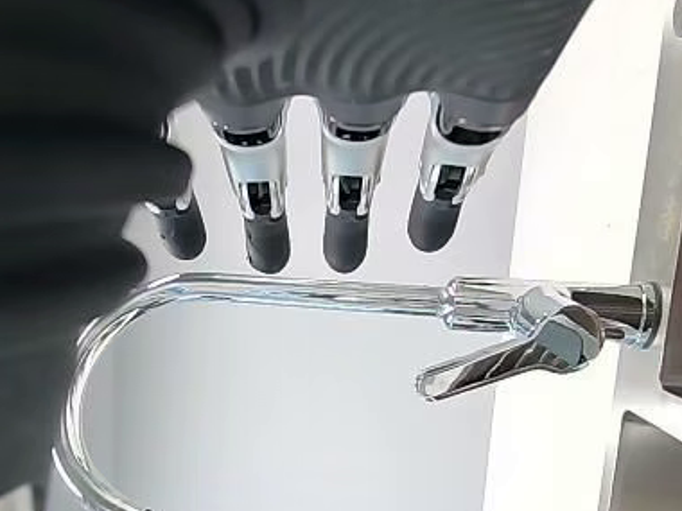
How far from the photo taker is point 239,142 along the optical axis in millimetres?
133

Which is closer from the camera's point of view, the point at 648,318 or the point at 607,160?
the point at 648,318

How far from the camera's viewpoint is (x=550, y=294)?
387mm

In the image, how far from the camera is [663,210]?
40.3 centimetres

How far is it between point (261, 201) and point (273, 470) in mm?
1369

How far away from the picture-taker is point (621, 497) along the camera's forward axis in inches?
16.12

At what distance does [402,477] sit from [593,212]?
0.888 m

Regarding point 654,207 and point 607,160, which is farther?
point 607,160

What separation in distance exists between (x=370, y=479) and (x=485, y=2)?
1.372m

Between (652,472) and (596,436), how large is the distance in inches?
4.22

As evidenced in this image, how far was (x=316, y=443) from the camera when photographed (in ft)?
4.453

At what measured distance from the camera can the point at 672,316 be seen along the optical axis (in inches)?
14.76

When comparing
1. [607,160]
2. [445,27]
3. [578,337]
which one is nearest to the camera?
[445,27]

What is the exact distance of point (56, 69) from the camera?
0.051 m

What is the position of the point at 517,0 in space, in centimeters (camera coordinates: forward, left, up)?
(8.2, -2.3, 3.3)

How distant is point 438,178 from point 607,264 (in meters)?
0.466

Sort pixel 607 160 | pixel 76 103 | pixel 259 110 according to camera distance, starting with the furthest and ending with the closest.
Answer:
pixel 607 160 > pixel 259 110 > pixel 76 103

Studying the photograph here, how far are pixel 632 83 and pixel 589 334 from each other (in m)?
0.303

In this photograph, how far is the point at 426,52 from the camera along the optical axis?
8.9 centimetres

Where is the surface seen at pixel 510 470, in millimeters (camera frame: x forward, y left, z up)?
(880, -272, -345)

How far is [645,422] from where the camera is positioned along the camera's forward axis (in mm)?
395

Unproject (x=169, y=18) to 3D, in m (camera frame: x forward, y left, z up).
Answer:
(0.060, 0.017, 0.024)

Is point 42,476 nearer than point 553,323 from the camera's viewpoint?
Yes
